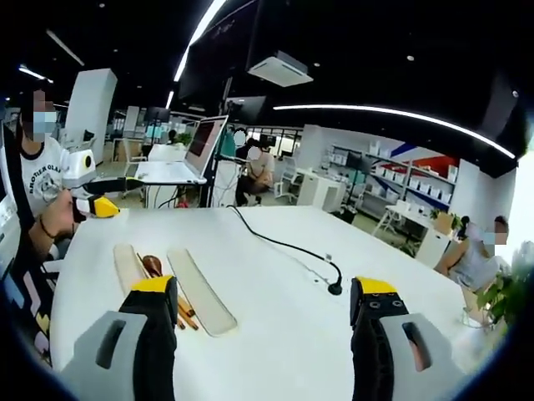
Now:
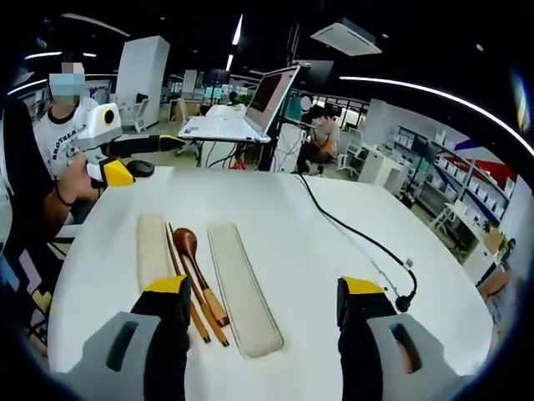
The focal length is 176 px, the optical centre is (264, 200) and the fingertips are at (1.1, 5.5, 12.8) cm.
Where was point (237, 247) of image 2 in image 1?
[191, 265]
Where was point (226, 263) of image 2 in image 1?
[185, 276]
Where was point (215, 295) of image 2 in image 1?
[181, 296]
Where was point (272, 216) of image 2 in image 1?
[214, 241]
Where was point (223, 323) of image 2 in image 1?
[190, 314]
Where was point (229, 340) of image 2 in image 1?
[198, 325]
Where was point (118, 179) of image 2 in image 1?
[107, 211]
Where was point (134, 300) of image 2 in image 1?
[122, 301]
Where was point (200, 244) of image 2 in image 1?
[163, 266]
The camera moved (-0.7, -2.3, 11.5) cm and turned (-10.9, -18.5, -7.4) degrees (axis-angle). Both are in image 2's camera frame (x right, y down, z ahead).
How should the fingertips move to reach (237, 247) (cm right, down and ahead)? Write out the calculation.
Match in image 1: (191, 265)
Lens distortion: too large to triangulate
Depth by eye ≈ 28.6 cm
Right of the camera ≈ -4.6 cm
Down from the camera ≈ 7.9 cm
Offset = (right, down, depth) - fingertips = (-4.6, 7.9, 28.6) - (1.1, 5.5, 12.8) = (-5.7, 2.4, 15.8) cm
Between the fingers? no
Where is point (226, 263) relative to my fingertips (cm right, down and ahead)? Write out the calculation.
Match in image 1: (185, 276)
Lens distortion: too large to triangulate
Depth by eye ≈ 25.4 cm
Right of the camera ≈ -5.9 cm
Down from the camera ≈ 9.7 cm
Offset = (right, down, depth) - fingertips = (-5.9, 9.7, 25.4) - (1.1, 5.5, 12.8) = (-7.0, 4.2, 12.6) cm
Between the fingers? no
